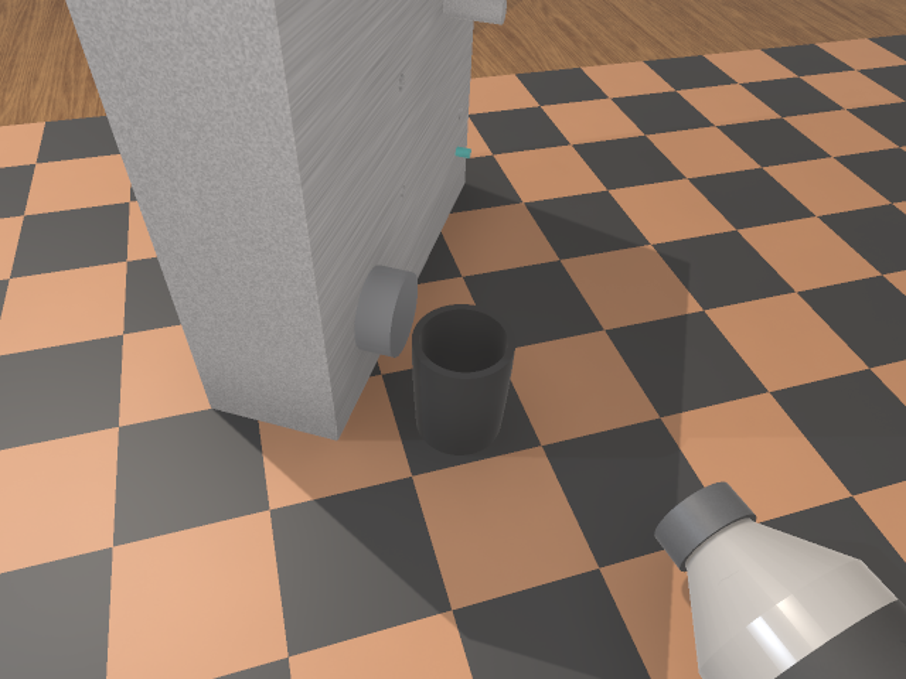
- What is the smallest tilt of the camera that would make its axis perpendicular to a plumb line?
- approximately 46 deg
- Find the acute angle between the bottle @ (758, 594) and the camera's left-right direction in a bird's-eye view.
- approximately 64 deg
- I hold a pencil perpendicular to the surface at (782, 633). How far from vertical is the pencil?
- approximately 36 deg
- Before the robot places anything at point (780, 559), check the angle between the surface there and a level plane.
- approximately 32 deg
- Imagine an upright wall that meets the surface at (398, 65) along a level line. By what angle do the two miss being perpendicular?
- approximately 90 deg
